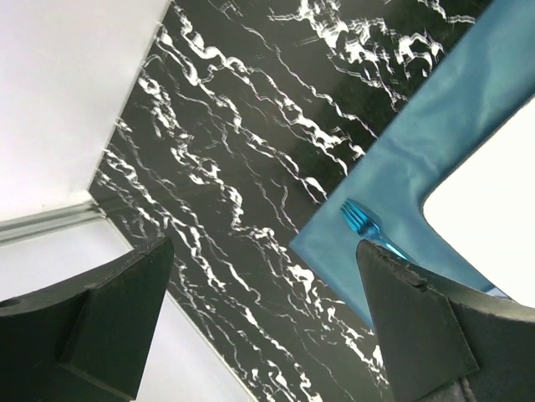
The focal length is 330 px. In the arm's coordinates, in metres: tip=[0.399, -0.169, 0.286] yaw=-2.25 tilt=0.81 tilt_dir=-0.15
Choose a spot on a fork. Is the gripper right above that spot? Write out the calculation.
Fork: at (357, 218)
Spot straight below the gripper: (373, 184)
Offset right in the image ≈ -0.013 m
Offset up in the image ≈ -0.041 m
Image right, in the arm's axes = (cos(yaw), sin(yaw)) = (cos(-2.25), sin(-2.25)) = (-0.628, -0.778)
Image up, in the arm's axes = (-sin(yaw), cos(yaw)) = (0.778, -0.628)
Move = offset right * image right + offset up * image up = -0.013 * (-0.628, -0.778) + (-0.041) * (0.778, -0.628) = (-0.024, 0.036) m
Goal = tip + move = (0.399, -0.169) + (-0.024, 0.036) = (0.375, -0.133) m
Length of the move = sqrt((-0.024)^2 + 0.036^2) = 0.043 m
Lined up (within 0.02 m)? 0.043 >= 0.02, so no
